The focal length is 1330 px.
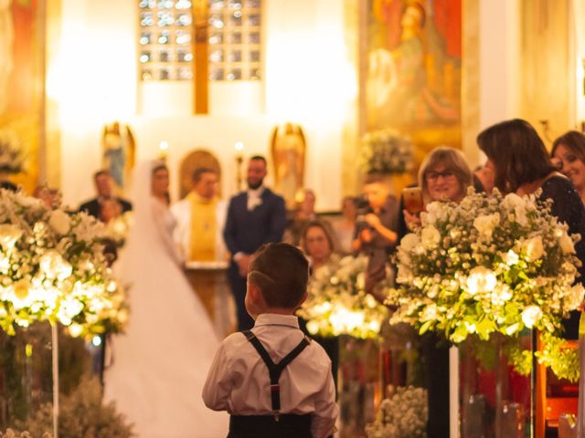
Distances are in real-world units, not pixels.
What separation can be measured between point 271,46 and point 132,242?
44.0 ft

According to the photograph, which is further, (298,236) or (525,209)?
(298,236)

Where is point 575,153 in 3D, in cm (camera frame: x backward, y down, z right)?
(-703, -34, 149)

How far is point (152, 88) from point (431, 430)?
55.6 ft

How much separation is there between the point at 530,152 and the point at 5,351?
2580 millimetres

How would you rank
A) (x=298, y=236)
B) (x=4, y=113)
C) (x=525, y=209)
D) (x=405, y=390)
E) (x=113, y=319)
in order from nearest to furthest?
(x=525, y=209) → (x=405, y=390) → (x=113, y=319) → (x=298, y=236) → (x=4, y=113)

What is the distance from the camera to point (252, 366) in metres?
4.16

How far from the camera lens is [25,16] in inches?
818

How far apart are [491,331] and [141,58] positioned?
18.7m

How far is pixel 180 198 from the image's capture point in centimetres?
2216

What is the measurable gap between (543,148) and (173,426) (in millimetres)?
3617

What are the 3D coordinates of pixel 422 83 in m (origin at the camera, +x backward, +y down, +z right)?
(-19.14, -1.95, 1.87)

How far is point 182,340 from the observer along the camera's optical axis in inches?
383

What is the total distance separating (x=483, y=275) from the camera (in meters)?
5.30

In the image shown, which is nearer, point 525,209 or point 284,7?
point 525,209

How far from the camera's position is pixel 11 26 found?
807 inches

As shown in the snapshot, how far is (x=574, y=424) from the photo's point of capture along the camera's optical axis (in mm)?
5414

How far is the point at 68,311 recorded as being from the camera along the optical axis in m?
6.18

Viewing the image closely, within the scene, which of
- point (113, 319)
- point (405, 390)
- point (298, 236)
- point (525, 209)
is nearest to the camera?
point (525, 209)

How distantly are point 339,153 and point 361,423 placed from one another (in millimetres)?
13870

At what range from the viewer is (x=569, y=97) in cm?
1366

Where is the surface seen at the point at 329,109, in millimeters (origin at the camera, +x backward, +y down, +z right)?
(-22234, -1819, 617)

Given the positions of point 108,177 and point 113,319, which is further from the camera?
point 108,177
